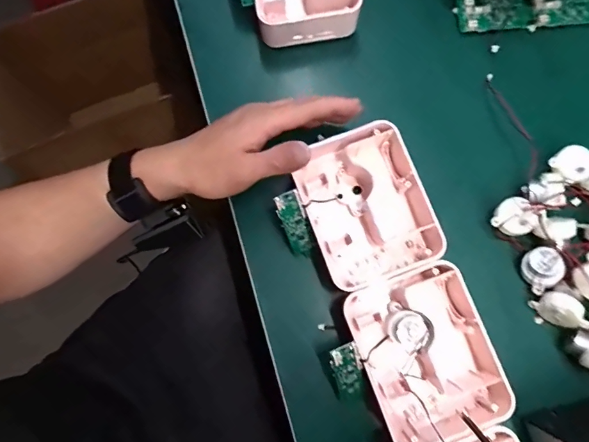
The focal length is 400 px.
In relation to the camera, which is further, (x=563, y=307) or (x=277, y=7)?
(x=277, y=7)

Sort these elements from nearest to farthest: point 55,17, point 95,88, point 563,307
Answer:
1. point 563,307
2. point 55,17
3. point 95,88

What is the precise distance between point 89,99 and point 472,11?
970 mm

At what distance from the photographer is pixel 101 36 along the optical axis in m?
0.863

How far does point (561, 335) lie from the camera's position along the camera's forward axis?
355 mm

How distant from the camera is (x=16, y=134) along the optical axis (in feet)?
3.406

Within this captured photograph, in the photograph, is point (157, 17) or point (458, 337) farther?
point (157, 17)

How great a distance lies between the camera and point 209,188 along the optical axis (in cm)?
31.4

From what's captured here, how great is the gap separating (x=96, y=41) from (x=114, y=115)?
203mm

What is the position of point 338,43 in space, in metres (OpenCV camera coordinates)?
(0.045, -0.181, 0.410)

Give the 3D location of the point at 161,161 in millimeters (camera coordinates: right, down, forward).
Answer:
(-108, -48, 325)

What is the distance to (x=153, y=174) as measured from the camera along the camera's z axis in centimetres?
32.6

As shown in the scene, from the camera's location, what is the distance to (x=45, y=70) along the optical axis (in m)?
0.831

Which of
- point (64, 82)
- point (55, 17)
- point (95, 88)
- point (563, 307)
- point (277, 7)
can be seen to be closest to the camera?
point (563, 307)

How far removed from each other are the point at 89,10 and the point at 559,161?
2.908 feet

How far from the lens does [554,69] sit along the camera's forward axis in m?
0.426

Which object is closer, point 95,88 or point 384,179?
point 384,179

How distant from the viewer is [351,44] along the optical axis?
0.410 metres

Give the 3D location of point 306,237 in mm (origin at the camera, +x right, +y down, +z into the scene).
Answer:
(10, 14, 356)

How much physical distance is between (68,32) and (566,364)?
38.93 inches

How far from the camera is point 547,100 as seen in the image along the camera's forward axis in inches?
17.53

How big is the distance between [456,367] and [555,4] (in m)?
0.363

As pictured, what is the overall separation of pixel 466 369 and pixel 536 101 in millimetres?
304
